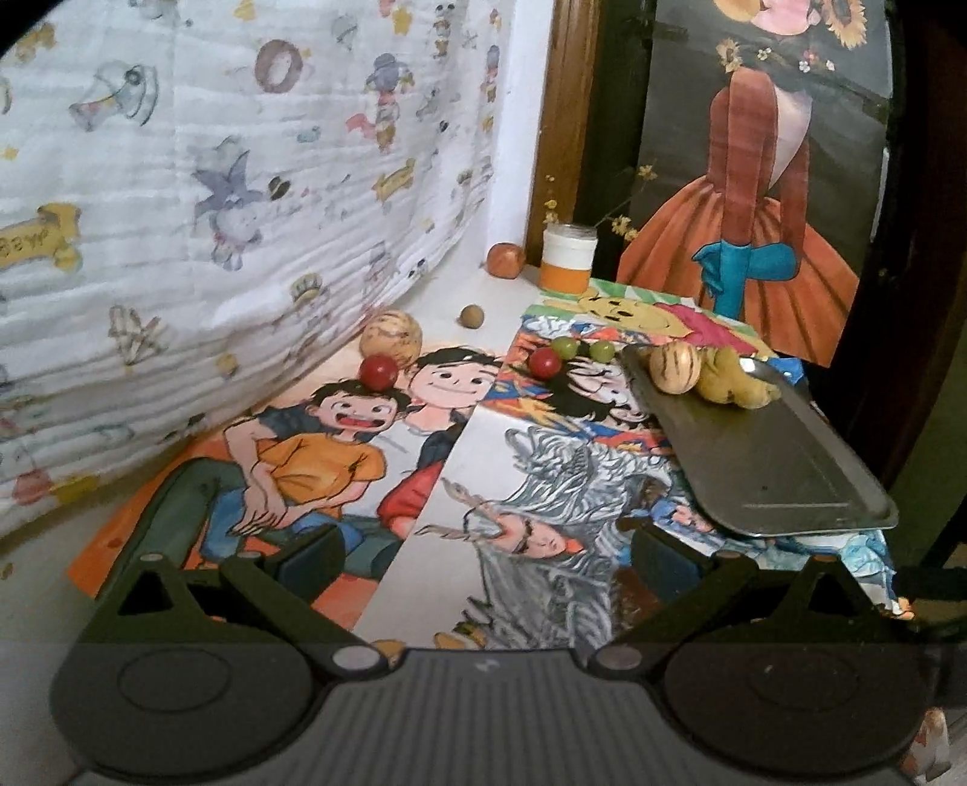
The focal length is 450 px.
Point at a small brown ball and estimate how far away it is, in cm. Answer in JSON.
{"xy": [471, 317], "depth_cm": 48.6}
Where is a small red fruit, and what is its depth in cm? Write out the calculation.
Pixel: (378, 372)
Edge pixels: (365, 358), (392, 386)
Span in pixels = √((392 - 365)² + (386 - 358)²) = 39 px
True span ≈ 3.0 cm
Depth = focal length · true span / span in pixels = 450 · 3.0 / 39 = 34.6 cm
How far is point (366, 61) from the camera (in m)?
0.234
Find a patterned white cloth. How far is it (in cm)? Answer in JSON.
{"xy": [223, 181], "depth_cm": 17.8}
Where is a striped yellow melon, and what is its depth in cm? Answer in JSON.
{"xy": [672, 364], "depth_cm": 38.3}
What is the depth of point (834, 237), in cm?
72.1
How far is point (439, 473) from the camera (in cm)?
26.8
